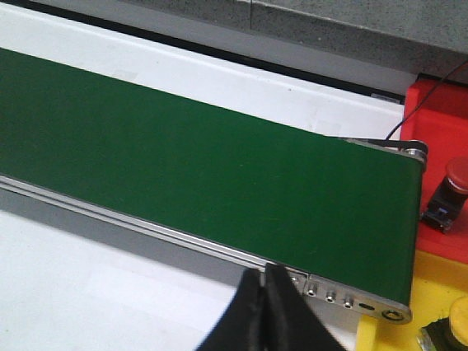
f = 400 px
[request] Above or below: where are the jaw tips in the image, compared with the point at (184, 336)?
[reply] In the image, the jaw tips are above the point at (184, 336).
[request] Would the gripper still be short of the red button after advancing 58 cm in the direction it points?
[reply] nope
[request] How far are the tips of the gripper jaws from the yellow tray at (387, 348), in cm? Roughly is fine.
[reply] Close to 27 cm.
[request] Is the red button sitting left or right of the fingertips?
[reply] That's right.
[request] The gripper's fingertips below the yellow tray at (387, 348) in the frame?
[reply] Nope.
